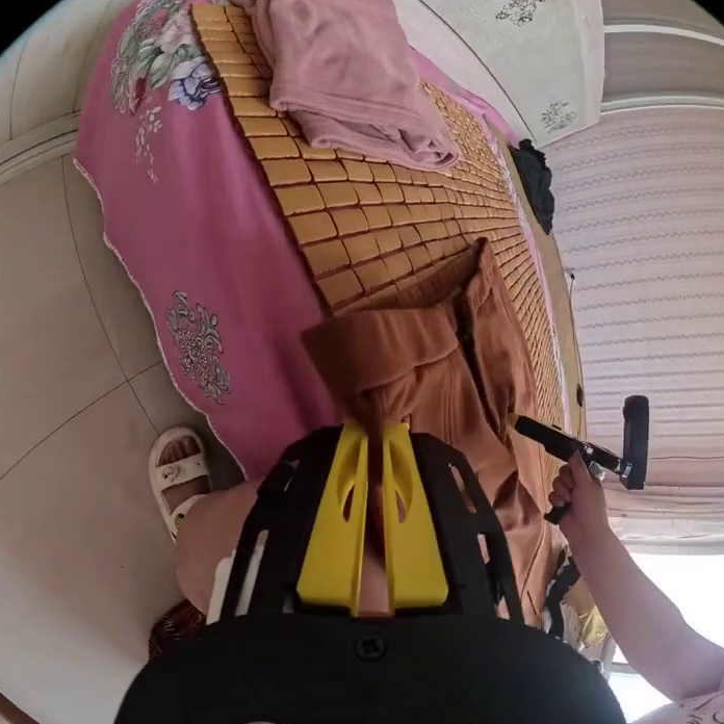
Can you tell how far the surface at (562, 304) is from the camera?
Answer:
56.1 in
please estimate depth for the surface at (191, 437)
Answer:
22.9 in
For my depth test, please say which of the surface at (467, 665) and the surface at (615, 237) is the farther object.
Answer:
the surface at (615, 237)
